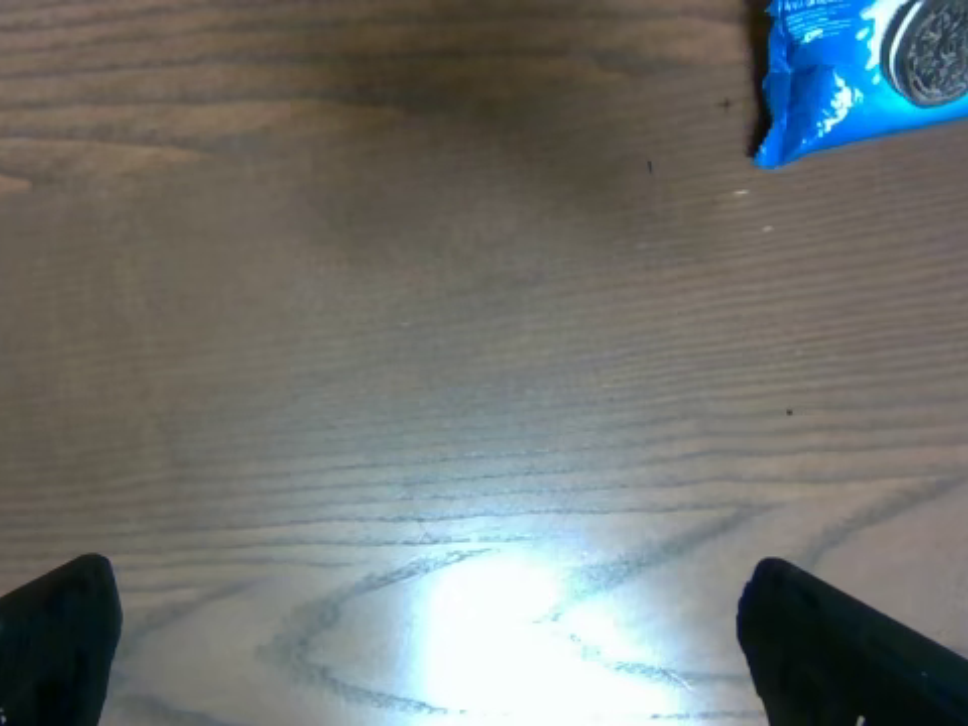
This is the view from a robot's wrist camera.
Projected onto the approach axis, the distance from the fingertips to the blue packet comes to 19.5 cm.
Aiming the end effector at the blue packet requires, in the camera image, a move up.
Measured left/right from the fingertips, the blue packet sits 17.3 cm to the right.
